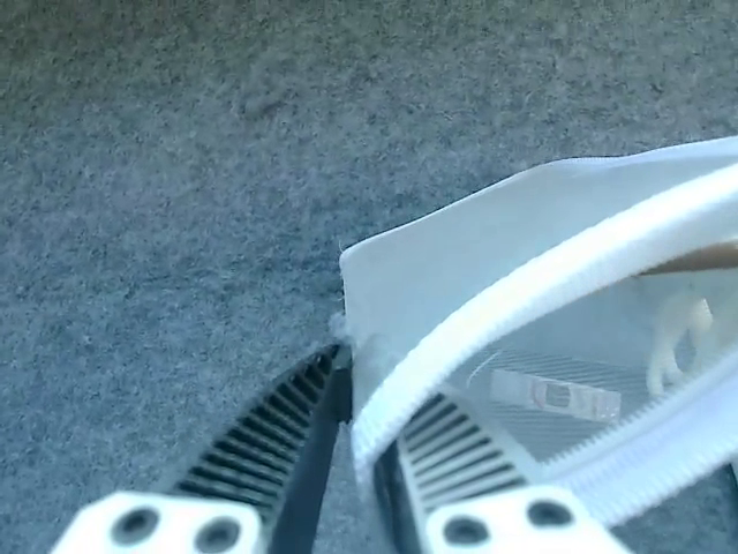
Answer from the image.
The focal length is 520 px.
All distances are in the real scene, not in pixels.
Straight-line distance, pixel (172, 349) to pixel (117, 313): 1.7 inches.
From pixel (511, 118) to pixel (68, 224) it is 11.2 inches.
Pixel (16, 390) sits 12.2 inches from the camera.
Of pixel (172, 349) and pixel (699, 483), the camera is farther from pixel (172, 349).
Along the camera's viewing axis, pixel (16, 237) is 13.3 inches out.
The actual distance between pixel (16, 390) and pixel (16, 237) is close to 3.9 inches.
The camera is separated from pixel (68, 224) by 13.2 inches.
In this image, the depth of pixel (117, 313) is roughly 12.4 inches.
